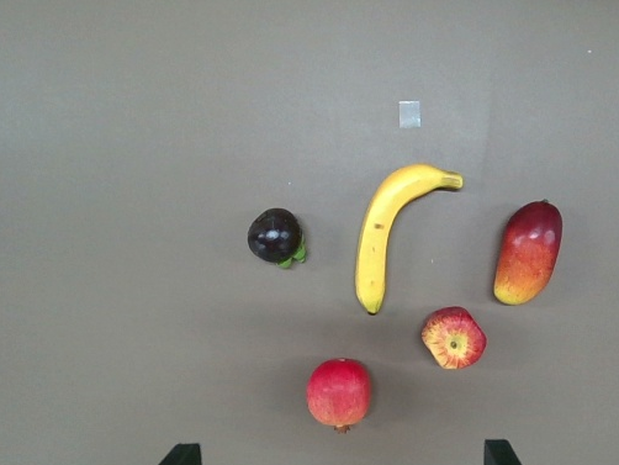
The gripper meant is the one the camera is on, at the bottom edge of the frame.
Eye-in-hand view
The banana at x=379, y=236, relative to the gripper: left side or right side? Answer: right
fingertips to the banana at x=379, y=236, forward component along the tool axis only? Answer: approximately 38.4 centimetres
